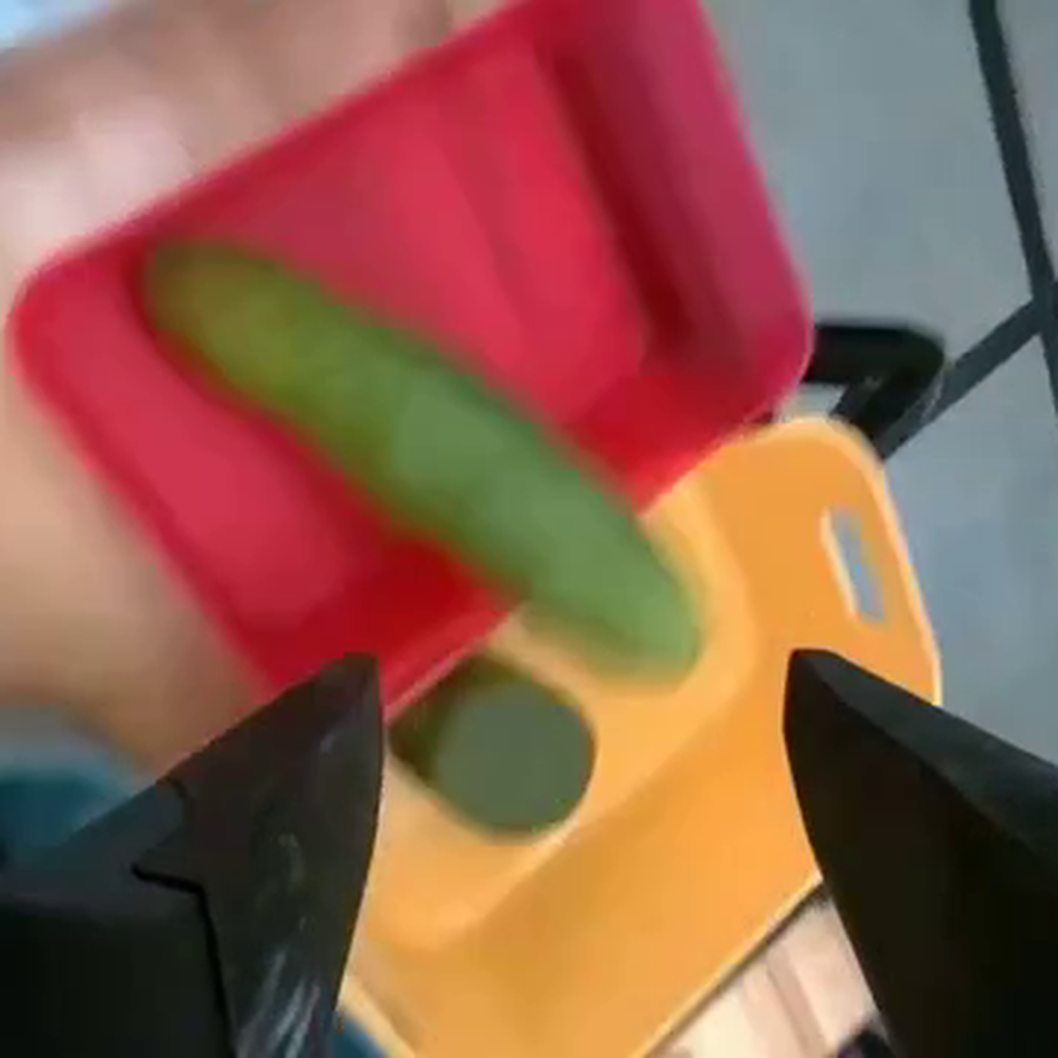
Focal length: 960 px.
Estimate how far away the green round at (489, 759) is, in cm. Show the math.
Actual size: about 4.6 cm
Edge pixels: (445, 807), (554, 691)
Size in the image = sqrt((554 - 445)^2 + (807 - 691)^2) = 159 px
Depth = focal length * actual size / size in the image = 960 * 4.6 / 159 = 27.8 cm
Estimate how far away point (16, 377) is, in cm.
24.0
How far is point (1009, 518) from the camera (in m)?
1.88
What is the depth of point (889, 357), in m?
0.35
